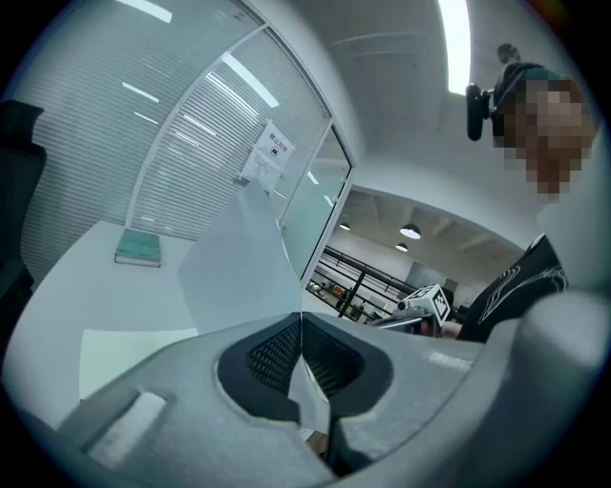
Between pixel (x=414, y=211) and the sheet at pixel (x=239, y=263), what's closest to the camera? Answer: Closer: the sheet at pixel (x=239, y=263)
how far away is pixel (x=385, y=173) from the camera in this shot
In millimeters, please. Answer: Roughly 2007 millimeters from the viewpoint.
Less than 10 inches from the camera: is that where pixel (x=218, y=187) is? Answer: nope
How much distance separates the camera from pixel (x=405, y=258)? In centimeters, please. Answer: 494.3 centimeters.
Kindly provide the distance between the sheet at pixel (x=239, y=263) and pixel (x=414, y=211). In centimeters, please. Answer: roughly 552.8 centimeters
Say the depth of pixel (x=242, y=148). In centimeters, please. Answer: Maybe 83.2 centimeters.
